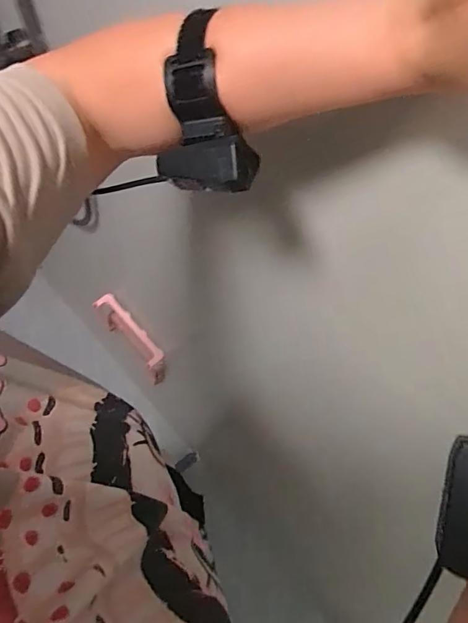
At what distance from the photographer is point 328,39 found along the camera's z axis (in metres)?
0.273

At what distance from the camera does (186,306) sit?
1.090 m

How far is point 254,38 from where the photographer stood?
0.288 metres

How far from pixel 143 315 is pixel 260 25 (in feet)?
2.923

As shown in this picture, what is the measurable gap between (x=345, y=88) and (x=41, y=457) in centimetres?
28.2

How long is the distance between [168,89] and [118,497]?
10.27 inches

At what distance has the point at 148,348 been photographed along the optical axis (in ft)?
3.732

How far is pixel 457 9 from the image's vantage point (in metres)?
0.206

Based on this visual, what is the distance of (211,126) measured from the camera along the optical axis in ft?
1.042

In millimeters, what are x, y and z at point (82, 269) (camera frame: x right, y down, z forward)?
(-358, -98, 1109)

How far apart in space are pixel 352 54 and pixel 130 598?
0.331 metres

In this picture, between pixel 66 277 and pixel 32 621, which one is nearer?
pixel 32 621

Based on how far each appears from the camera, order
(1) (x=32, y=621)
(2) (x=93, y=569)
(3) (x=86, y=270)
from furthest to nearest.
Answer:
(3) (x=86, y=270)
(2) (x=93, y=569)
(1) (x=32, y=621)

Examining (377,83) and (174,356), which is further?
(174,356)

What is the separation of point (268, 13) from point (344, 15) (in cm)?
4.8

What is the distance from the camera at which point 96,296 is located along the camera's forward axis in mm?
1137

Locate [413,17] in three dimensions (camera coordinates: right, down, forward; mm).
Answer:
(91, -149, 239)

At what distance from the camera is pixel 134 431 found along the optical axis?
0.362 meters

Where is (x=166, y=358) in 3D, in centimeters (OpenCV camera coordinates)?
(-16.4, 11.3, 114.2)

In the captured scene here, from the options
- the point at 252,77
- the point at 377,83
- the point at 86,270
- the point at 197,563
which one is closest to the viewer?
the point at 377,83

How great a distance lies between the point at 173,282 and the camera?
1072 millimetres

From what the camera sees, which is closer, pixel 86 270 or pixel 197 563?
pixel 197 563

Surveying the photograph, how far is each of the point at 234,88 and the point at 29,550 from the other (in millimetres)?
291
